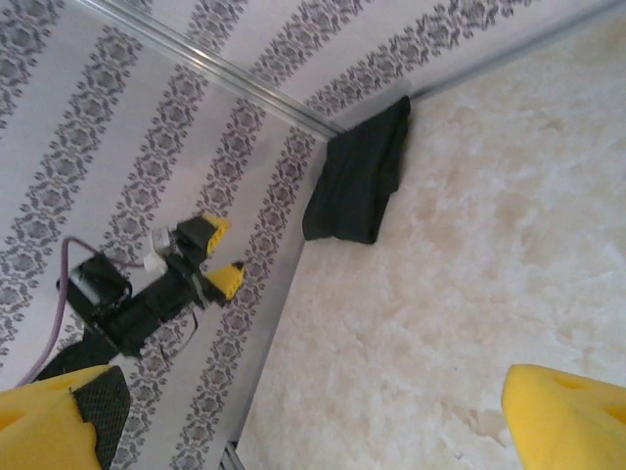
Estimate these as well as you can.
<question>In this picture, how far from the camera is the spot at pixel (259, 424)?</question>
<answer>72.6 cm</answer>
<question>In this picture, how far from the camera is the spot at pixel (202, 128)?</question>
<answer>79.2 cm</answer>
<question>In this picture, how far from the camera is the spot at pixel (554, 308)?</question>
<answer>33.8 cm</answer>
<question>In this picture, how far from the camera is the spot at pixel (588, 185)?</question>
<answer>35.0 cm</answer>
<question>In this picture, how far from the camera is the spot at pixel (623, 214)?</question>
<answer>31.7 cm</answer>
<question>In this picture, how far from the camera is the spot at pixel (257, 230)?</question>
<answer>84.6 cm</answer>
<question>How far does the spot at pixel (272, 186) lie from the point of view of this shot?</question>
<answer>86.0 cm</answer>
